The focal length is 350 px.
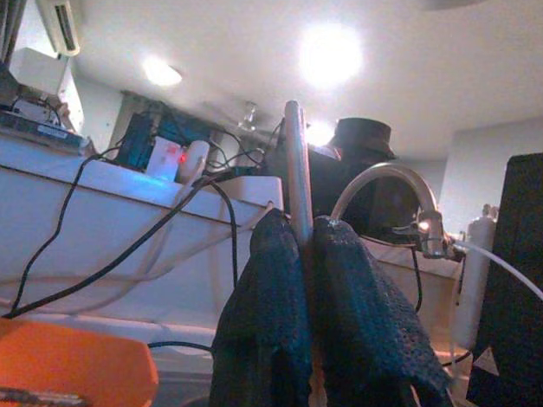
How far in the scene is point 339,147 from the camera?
2.517 ft

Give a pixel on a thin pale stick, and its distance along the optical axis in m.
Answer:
(295, 161), 0.102 m

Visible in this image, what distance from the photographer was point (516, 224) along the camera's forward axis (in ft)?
1.908

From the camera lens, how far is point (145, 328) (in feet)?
1.566

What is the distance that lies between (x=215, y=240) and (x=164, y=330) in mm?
145

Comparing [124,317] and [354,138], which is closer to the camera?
[124,317]

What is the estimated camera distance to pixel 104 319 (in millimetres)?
459

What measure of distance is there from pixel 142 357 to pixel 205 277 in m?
0.194

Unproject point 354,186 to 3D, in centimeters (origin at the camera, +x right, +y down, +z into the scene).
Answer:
(12.4, -2.4, 51.2)

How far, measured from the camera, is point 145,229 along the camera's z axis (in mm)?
477

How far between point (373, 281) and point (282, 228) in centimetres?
2.8

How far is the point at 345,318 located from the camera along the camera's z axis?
0.205ft

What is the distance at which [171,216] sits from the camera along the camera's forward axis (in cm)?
42.6

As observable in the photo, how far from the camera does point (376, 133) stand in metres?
0.778

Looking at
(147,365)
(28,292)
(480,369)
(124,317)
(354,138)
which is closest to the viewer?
(147,365)

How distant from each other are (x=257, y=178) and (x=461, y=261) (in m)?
0.489

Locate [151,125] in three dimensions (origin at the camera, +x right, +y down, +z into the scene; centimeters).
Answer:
(-18.3, -11.9, 52.8)
